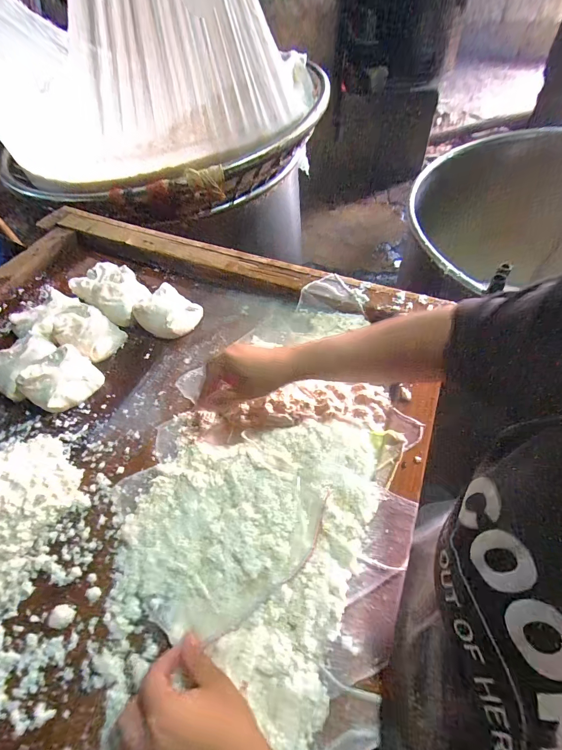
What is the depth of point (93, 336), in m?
0.477
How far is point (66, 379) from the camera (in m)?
0.423
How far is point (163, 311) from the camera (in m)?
0.497
